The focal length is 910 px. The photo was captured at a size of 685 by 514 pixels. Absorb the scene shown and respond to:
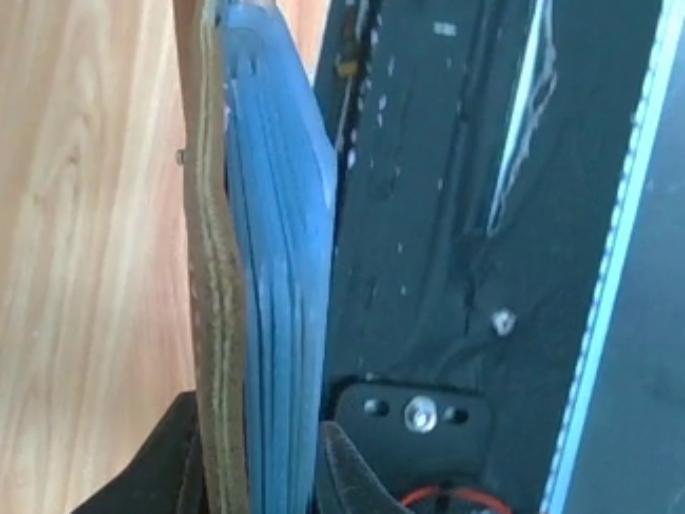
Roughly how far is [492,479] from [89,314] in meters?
0.181

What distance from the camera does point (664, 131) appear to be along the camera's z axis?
0.386 meters

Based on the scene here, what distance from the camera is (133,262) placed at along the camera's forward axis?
32.5 cm

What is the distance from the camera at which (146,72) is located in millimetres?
317

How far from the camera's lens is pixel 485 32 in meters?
0.355

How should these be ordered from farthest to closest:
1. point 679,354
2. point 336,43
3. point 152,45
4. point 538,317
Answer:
point 679,354 > point 538,317 > point 336,43 > point 152,45

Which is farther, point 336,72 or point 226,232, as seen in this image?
point 336,72

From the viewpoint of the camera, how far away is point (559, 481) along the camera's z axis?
0.397 m

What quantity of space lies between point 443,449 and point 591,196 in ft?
0.391

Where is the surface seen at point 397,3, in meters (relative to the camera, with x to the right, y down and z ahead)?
(0.019, -0.093, 0.343)

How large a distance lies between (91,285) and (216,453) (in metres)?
0.235

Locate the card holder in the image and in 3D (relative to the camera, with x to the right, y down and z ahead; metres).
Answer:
(211, 205), at (-0.015, -0.006, 0.106)

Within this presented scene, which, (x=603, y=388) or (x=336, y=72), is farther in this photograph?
(x=603, y=388)

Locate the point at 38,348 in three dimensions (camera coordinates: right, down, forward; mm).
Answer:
(-109, 33, 319)

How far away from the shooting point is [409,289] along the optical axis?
361mm

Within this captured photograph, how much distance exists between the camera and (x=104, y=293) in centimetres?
32.4

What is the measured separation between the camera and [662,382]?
0.408m

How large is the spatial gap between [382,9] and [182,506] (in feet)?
0.888
